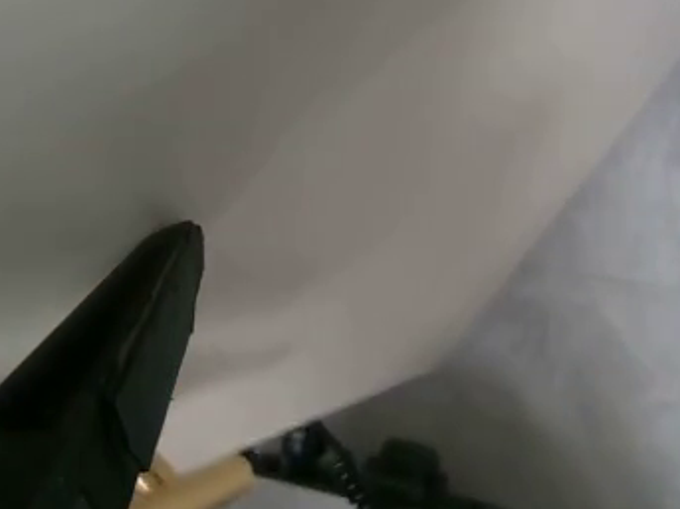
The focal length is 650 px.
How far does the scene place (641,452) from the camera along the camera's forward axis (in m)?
0.638

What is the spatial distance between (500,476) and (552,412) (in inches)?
3.56

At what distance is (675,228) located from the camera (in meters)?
0.645

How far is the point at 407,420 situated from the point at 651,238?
334 mm

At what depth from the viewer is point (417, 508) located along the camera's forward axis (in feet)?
1.645

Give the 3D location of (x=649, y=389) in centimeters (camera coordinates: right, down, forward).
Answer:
(32.0, 14.0, 64.0)

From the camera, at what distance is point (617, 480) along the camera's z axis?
0.645 meters

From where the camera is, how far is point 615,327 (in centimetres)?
65.8

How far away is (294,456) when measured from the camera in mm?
555

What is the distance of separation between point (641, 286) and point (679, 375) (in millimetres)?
98

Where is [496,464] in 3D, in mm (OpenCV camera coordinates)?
(172, 230, 693)

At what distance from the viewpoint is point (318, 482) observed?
0.537 metres

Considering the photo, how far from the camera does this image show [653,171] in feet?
2.142

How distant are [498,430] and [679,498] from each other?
192 mm

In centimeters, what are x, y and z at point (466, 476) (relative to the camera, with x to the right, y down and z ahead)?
(14.1, 24.6, 70.3)

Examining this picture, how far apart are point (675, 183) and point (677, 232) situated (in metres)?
0.052

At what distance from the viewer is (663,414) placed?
24.93 inches
